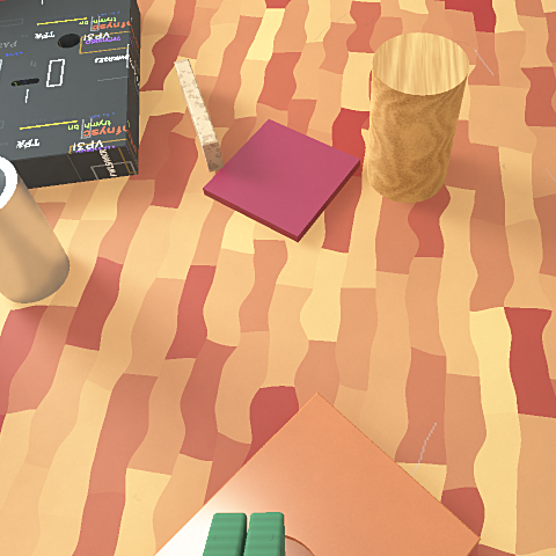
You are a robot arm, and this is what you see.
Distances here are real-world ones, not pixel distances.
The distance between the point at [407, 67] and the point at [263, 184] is 3.8 inches.
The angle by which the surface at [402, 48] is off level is 0 deg.
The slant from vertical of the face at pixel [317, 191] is 90 deg.
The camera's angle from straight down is 33 deg.
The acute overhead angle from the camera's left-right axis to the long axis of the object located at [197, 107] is 73 deg.
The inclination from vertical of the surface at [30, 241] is 1 deg.
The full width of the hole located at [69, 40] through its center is 0.5 inches.
